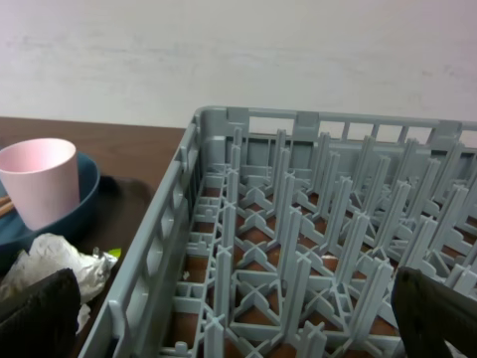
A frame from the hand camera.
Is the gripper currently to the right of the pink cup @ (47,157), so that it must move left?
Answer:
yes
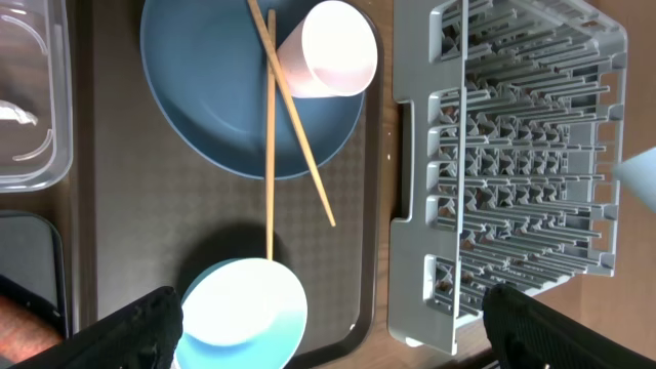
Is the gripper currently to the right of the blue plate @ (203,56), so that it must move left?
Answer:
yes
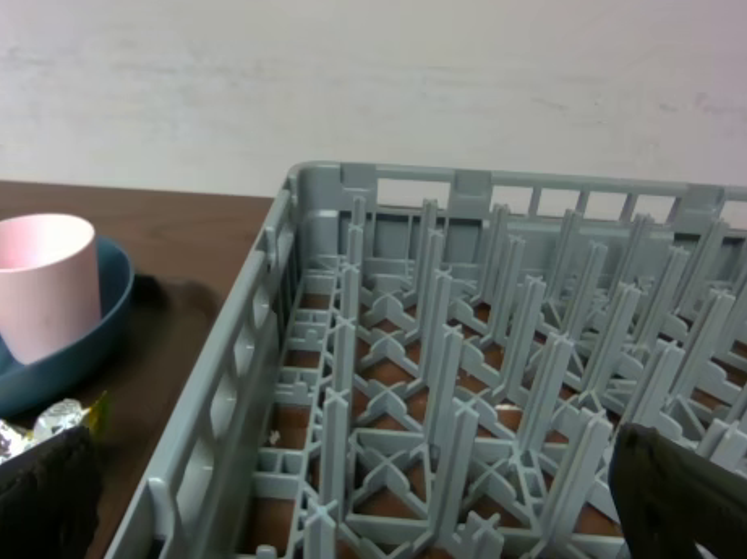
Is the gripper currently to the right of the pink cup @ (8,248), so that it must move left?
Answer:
yes
